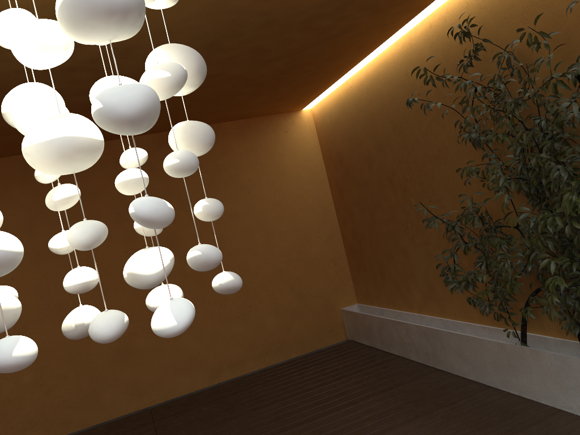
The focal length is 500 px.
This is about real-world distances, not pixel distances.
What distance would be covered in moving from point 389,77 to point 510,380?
111 inches

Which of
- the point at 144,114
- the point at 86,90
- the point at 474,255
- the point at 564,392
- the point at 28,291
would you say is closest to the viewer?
the point at 144,114

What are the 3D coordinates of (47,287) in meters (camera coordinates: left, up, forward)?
(2.58, -0.74, 5.35)

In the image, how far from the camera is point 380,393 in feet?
14.2

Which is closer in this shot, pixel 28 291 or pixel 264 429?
pixel 264 429

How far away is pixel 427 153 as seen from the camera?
4.46m

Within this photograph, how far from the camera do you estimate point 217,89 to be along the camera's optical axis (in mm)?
4697

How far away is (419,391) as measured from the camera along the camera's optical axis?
4.18 meters

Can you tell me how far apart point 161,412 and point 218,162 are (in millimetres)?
2854

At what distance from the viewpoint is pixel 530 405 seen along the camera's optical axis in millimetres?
3486

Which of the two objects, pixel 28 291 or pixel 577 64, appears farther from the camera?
pixel 28 291

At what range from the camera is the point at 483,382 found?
4.04m

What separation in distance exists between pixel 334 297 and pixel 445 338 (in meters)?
2.16

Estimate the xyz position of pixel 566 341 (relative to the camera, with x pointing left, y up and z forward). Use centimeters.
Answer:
(-190, -85, 346)

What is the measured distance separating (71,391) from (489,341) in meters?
4.23

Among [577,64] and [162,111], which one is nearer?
[577,64]

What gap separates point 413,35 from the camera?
4284 mm

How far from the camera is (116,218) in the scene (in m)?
5.63

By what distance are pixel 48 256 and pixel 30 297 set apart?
1.50 feet

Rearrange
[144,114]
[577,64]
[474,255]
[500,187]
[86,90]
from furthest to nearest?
[474,255] > [86,90] > [500,187] > [577,64] > [144,114]

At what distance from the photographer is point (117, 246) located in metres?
5.61

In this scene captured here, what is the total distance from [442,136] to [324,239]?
254 cm

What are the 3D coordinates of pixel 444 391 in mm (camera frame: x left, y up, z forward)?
(-1248, -1409, 4062)
